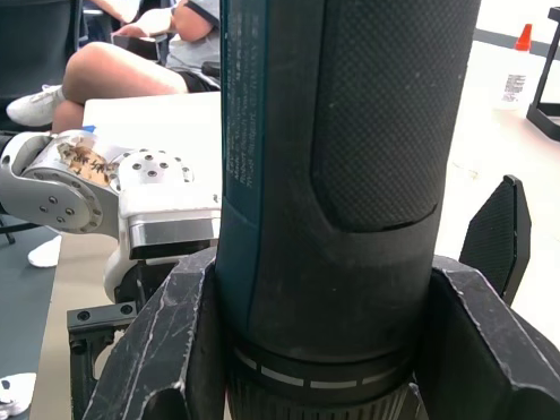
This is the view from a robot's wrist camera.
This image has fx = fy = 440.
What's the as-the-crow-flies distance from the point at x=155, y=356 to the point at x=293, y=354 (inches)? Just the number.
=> 0.9
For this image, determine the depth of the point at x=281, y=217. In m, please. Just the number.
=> 0.063
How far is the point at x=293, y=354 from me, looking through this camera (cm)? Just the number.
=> 7.1
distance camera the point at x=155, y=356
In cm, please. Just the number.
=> 6.0
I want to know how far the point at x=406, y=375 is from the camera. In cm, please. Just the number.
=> 8.0
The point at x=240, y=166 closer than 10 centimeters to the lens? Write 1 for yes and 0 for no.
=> 1
